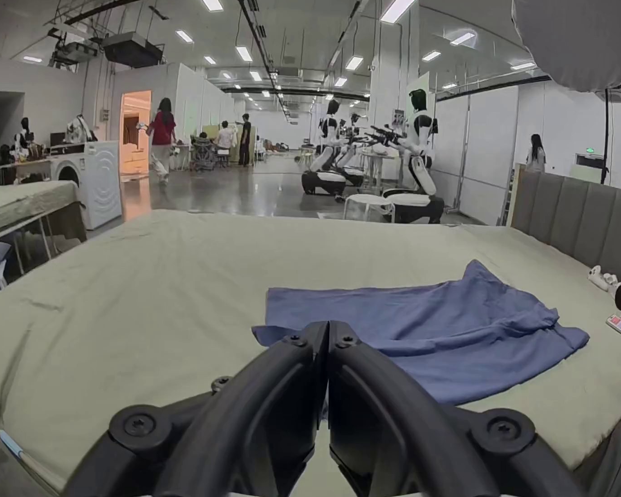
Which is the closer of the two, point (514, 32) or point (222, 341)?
point (222, 341)

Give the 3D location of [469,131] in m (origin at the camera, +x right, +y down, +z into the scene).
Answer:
(2.243, -1.593, 2.877)

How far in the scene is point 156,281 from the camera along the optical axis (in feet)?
1.809

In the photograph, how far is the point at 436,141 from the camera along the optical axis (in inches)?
151.05

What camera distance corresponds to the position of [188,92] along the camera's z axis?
600.1 centimetres

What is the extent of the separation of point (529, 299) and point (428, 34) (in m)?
8.431

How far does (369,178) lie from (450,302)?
4.680m

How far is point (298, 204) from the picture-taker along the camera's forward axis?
3519 mm

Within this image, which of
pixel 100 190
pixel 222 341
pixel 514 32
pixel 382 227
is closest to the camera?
pixel 222 341

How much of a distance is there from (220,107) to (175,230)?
7832mm

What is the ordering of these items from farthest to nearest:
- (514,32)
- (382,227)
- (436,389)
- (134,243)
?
(514,32) → (382,227) → (134,243) → (436,389)

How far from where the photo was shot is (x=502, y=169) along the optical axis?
2.324 meters

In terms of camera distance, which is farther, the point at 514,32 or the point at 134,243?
the point at 514,32

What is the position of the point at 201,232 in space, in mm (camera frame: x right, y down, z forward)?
(-402, -52, 897)

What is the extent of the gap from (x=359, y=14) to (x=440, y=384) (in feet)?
23.127

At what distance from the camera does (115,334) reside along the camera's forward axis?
1.197 feet

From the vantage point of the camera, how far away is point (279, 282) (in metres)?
0.609

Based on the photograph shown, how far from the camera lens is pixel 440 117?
3.608 m

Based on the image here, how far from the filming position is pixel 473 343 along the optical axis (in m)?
0.392

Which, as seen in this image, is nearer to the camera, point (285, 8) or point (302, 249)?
point (302, 249)

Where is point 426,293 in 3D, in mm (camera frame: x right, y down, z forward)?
(268, 111, 558)

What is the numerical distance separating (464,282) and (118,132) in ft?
28.053

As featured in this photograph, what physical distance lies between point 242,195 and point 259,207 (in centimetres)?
78.7
